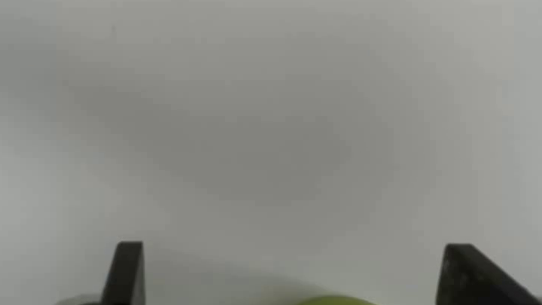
(1) Please give distance of the spot at (471, 265) from the spot at (172, 186). Measure in m. Just the number.
Solution: 0.164
(2) Camera-to-spot at (229, 104) range? Measure in m. Just the number.
Solution: 0.269
(3) How far is the spot at (525, 275) away from the spot at (229, 104)? Measure in m. Just the number.
Solution: 0.169
(4) Checking: how far is the spot at (540, 124) from the spot at (127, 76)? Measure in m. Just the number.
Solution: 0.192
(5) How far does the camera sit from the spot at (540, 124)? Measure in m. Just the number.
Solution: 0.273
